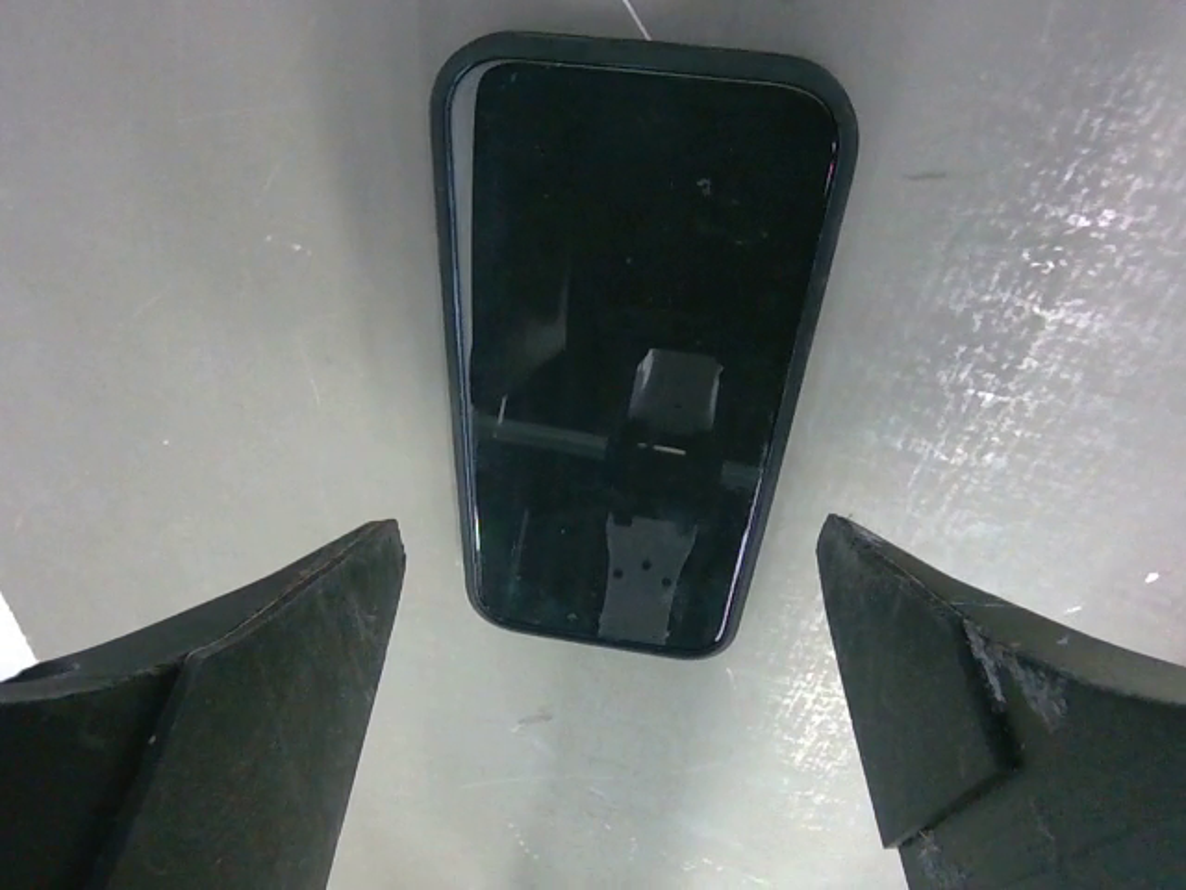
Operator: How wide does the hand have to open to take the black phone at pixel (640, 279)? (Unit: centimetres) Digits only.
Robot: 7.5
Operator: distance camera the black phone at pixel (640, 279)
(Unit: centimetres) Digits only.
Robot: 14.1
